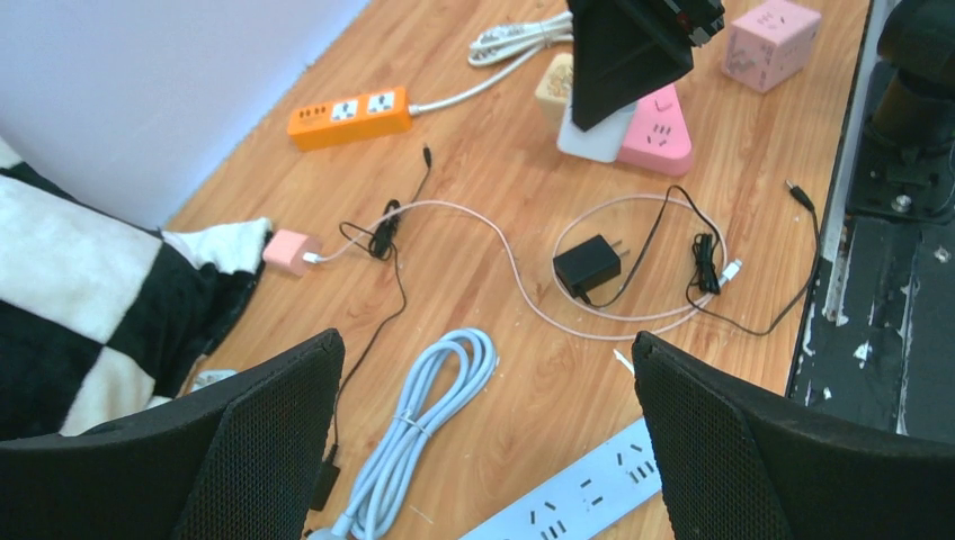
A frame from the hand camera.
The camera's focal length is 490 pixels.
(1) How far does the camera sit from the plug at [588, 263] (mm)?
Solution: Depth: 416mm.
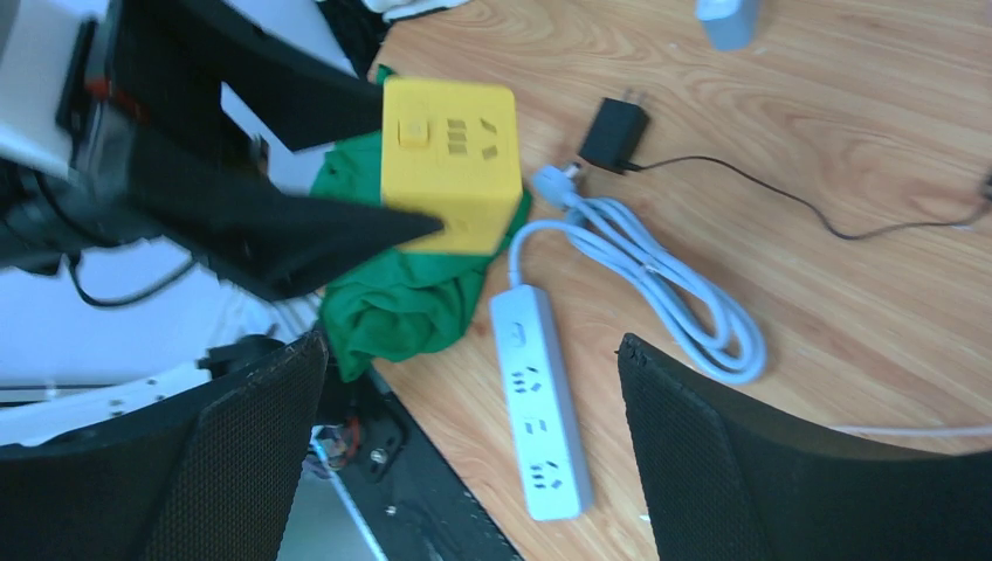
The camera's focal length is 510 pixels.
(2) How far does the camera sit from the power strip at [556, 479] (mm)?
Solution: Depth: 358mm.
